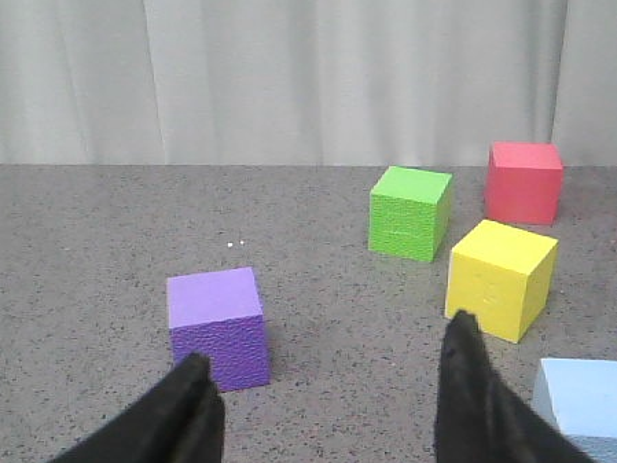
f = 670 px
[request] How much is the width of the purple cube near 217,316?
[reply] 0.059 m
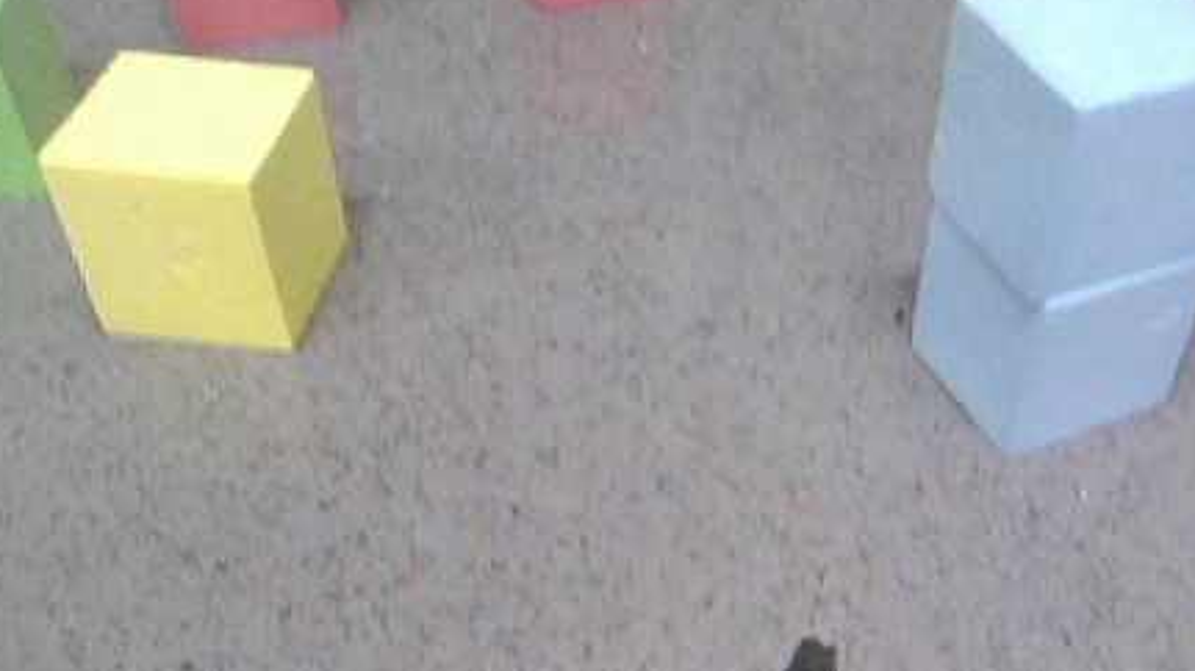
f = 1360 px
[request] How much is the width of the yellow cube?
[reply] 0.088 m
